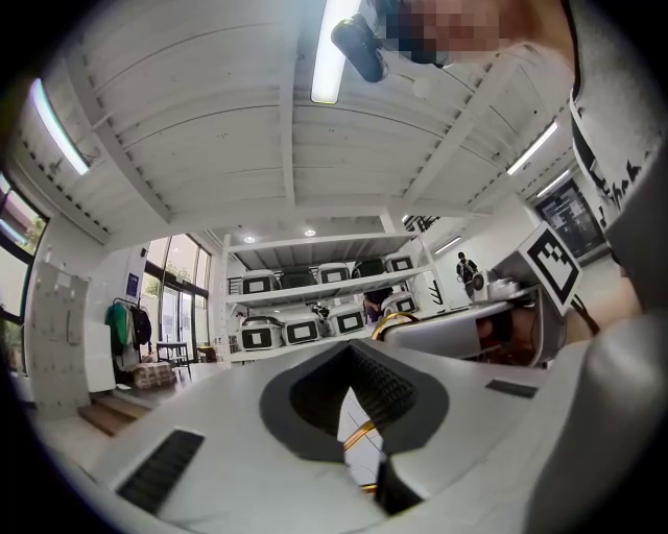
Question: Guess how far the spot at [334, 126] is from the lens. I need it in feet. Number only.
Answer: 4.0

Question: Guess how far the spot at [336, 170] is from the lens. I need it in feet. Number only.
Answer: 5.8

Question: Tell me if the spot at [338, 209] is nearer to the camera than 17 feet. True or false?
Answer: true

Question: Check whether the spot at [247, 312] lies at a greater depth than the spot at [295, 329]. True or false?
Answer: true

Question: Compute the depth of the spot at [290, 165] in camera coordinates. I need it in feet. Number only.
Answer: 4.5

Question: Where along the depth axis is the spot at [450, 163], counting from the camera? I need it in feet. Number only.
Answer: 5.9

Question: How far is the spot at [290, 165] from the spot at [450, 163]? I need it in feet. Number only.
Answer: 7.2

Question: How far is the spot at [336, 170] away from the spot at [334, 126]? I need it in feet. Number only.
Answer: 1.8

